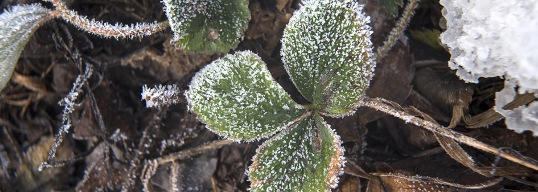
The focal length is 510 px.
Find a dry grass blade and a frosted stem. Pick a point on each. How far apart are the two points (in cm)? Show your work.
Dry grass blade: at (434, 181), depth ≈ 16.9 cm
Frosted stem: at (193, 151), depth ≈ 19.3 cm
Gap in the image plane ≈ 8.4 cm
Depth gap = 19.3 - 16.9 = 2.4 cm
Distance = √(gap in the image plane² + depth gap²) = √(8.4² + 2.4²) = 8.7 cm
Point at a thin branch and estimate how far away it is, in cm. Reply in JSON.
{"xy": [66, 117], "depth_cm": 19.8}
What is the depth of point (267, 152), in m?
0.17
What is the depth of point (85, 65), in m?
0.20
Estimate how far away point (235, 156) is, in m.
0.19
